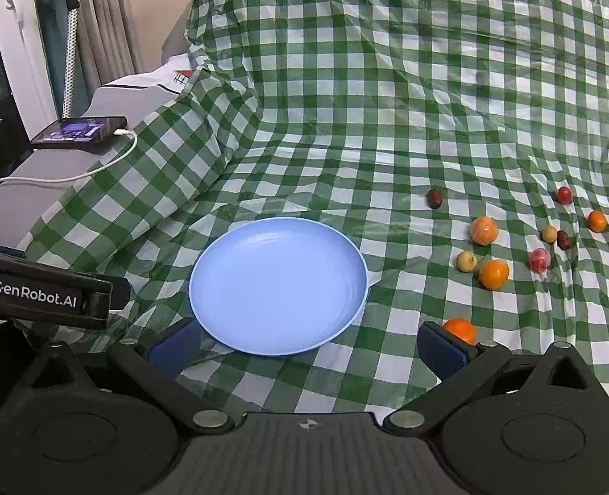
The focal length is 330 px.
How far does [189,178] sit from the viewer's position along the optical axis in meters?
0.49

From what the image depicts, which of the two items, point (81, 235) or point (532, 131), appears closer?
point (81, 235)

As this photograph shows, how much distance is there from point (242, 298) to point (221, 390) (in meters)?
0.11

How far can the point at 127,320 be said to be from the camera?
1.079 ft

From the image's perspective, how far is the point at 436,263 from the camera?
399mm

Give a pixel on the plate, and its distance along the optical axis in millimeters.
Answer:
[241, 302], 367 millimeters

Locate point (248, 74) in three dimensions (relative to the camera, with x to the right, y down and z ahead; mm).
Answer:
(-122, -374, 647)

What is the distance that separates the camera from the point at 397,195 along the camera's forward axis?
0.50m

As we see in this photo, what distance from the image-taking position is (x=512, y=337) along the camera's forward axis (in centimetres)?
30.6

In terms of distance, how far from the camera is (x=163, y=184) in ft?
1.43

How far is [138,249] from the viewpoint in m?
0.40

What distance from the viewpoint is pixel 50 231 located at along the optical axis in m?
0.29

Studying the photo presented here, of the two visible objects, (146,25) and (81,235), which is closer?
(81,235)

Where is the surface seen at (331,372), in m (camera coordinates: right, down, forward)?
(0.026, 0.121, 0.307)

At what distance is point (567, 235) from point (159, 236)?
607 mm

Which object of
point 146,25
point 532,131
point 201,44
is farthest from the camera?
point 146,25

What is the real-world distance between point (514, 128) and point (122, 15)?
3.789ft

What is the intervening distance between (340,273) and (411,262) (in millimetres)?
93
